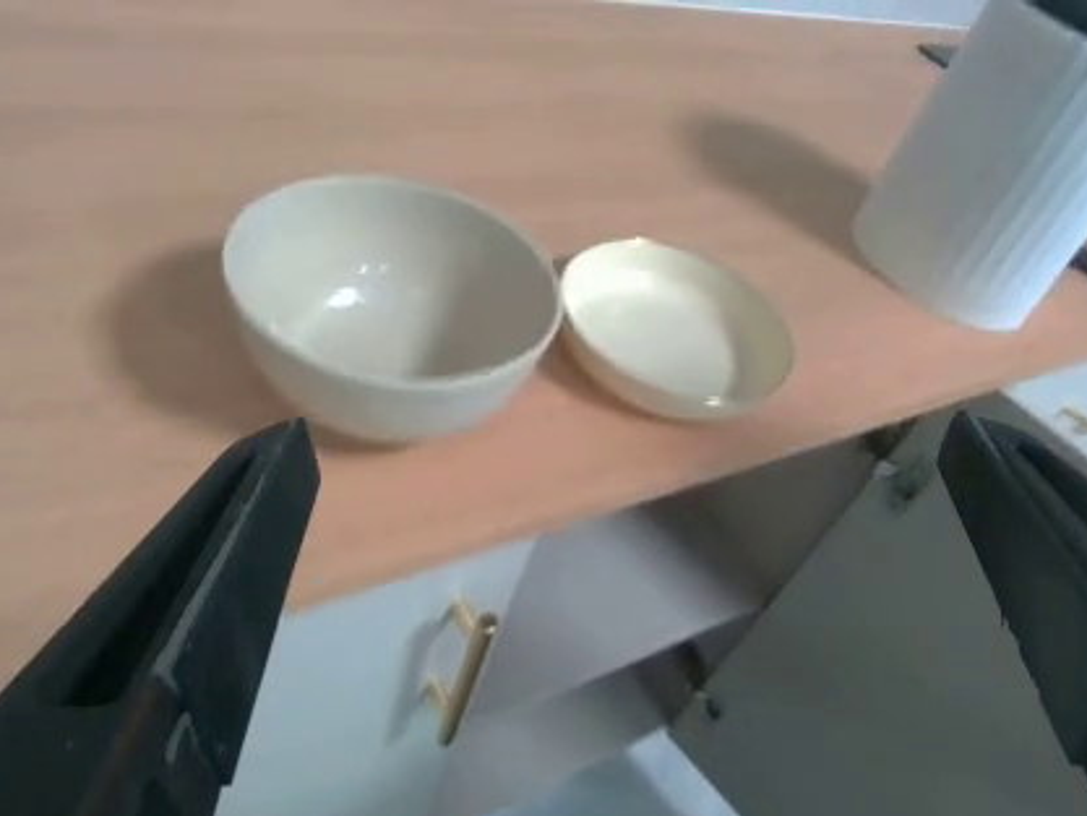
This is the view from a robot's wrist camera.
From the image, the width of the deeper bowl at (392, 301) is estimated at 13.4 cm.
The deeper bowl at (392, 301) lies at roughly 42.9 cm from the camera.
